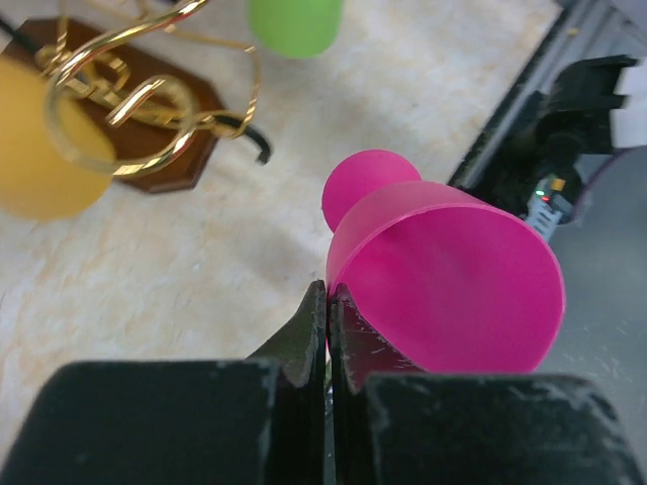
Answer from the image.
- Order the spot at (588, 62) and the spot at (566, 293) by distance to the camera: which is closest?
- The spot at (588, 62).
- From where this photo was taken, how far away is the spot at (118, 57)? A rough figure will do.
- 0.40 m.
- From the camera's viewpoint, is the spot at (53, 251) closer in than the spot at (18, 136)?
- Nope.
- camera to the spot at (333, 284) distance pls
A rough figure will do.
- 0.13 m.
- please estimate depth for the spot at (286, 152)
A rough figure will do.
- 0.43 m.
- Estimate, in the real 3D scene, the distance from the spot at (286, 152) to the spot at (333, 284). A rough figure will do.
- 0.33 m.
- What's the length of the vector from the spot at (53, 251) to the spot at (118, 57)? A rough figure will do.
- 0.20 m.
